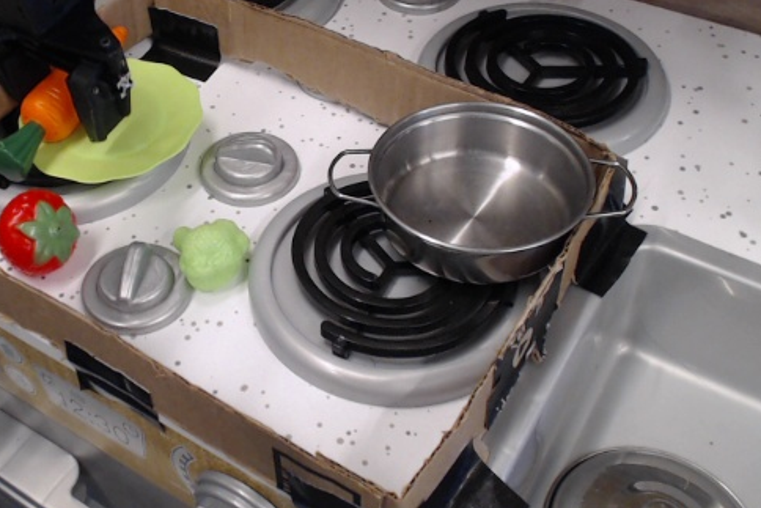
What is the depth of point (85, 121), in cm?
46.5
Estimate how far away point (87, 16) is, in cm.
44.4
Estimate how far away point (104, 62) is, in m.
0.433
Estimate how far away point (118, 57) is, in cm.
45.0
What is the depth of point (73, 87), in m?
0.444
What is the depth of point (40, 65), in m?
0.507
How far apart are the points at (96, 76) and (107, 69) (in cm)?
0.8
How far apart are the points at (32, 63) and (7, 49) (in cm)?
2.1
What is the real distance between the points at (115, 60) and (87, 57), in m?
0.021
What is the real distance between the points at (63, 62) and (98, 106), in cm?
2.7
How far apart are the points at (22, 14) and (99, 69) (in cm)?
4.2
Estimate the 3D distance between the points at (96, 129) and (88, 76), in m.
0.035
